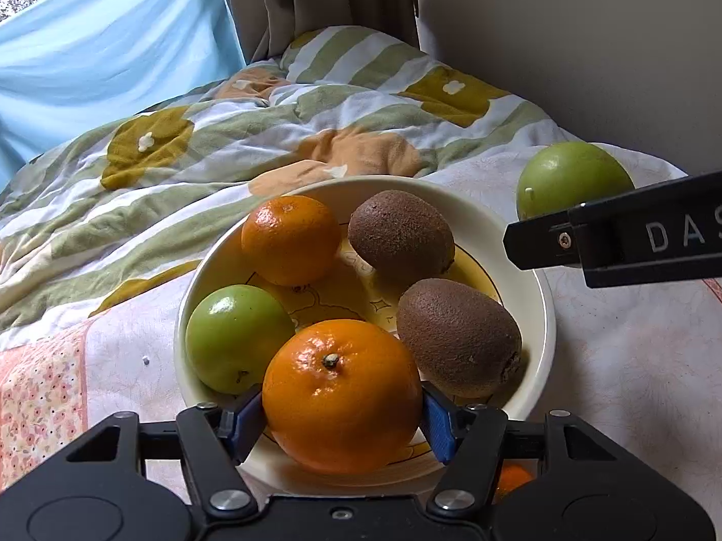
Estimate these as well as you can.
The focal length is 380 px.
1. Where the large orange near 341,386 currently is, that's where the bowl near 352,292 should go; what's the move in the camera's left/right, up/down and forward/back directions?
left: 0.6 centimeters, down: 3.3 centimeters, back: 11.3 centimeters
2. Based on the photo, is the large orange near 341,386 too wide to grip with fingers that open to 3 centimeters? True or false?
true
